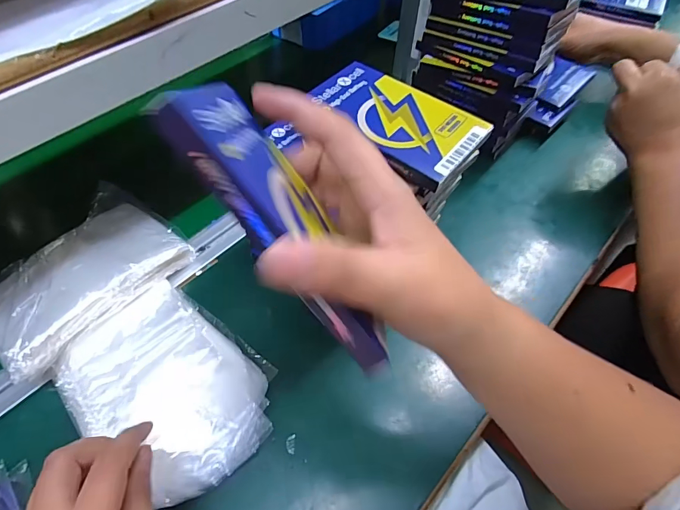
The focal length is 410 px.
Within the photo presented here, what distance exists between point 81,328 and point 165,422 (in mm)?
117

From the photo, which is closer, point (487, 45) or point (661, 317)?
point (661, 317)

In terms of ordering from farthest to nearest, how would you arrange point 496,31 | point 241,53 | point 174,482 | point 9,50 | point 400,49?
point 241,53 → point 400,49 → point 496,31 → point 174,482 → point 9,50

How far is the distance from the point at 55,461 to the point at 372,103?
0.317 metres

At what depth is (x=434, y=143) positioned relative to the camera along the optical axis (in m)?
0.307

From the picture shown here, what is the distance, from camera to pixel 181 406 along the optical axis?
0.326 meters

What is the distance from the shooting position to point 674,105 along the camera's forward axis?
0.418 m

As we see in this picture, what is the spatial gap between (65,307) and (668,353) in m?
0.530

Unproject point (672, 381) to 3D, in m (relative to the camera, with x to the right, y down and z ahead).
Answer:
(0.292, 0.112, 0.385)

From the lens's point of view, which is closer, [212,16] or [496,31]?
[212,16]

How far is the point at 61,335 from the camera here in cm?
33.4

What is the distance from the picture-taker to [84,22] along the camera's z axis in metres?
0.268

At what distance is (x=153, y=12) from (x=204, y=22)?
0.043 metres

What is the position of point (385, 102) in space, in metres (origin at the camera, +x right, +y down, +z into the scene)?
(0.035, -0.121, 0.330)

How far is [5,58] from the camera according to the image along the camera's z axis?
0.795 ft

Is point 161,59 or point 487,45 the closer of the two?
point 161,59

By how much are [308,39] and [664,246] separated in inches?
23.38

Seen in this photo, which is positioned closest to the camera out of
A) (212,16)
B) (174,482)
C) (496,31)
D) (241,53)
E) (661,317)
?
(174,482)

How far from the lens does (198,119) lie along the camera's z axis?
14.2cm

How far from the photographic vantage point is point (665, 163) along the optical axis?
1.396ft

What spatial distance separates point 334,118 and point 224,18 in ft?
0.729

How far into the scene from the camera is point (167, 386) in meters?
0.332

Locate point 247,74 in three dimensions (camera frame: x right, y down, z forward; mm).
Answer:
(-189, -364, 816)
